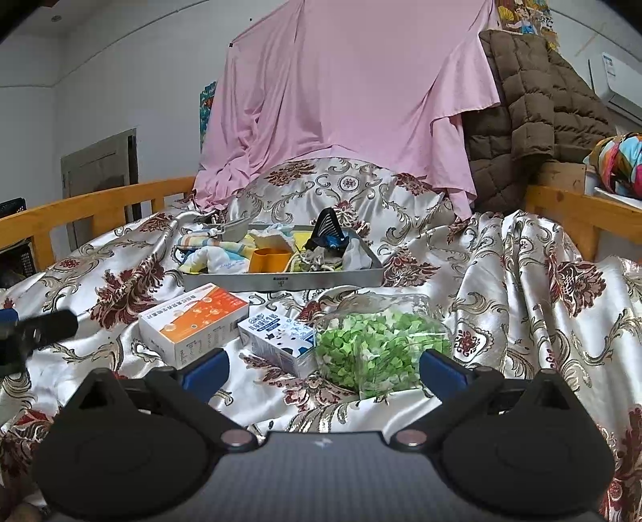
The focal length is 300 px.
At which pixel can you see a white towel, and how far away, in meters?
[219,257], 0.478 meters

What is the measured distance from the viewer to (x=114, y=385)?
65 mm

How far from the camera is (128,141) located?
4.375 feet

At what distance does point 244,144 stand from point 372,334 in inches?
47.52

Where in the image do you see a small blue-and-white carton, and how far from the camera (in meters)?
(277, 335), 0.344 meters

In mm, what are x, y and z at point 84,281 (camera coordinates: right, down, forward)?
(-371, 4, 350)

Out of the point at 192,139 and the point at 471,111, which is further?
the point at 192,139

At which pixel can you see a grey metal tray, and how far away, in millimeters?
[281,280], 500 millimeters

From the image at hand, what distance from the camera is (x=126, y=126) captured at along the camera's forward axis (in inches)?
52.74

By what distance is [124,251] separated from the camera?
18.26 inches

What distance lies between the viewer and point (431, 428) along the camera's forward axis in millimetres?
59

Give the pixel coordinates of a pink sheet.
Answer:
(341, 100)

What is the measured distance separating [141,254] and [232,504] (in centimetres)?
54.8

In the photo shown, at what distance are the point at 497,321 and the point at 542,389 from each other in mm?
296

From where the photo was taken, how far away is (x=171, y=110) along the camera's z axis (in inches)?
50.19

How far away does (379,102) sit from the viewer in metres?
1.058

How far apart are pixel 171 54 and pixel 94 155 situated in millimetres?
850

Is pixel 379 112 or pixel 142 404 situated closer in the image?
pixel 142 404

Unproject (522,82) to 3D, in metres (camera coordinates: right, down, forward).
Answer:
(0.547, -0.543, 0.555)

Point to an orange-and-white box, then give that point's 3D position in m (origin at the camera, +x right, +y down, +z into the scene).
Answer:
[193,321], at (-0.154, 0.050, 0.323)

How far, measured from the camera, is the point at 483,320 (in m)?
0.337

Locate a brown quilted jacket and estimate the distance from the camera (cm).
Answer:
(534, 109), 53.5 cm

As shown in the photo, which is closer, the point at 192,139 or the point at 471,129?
the point at 471,129
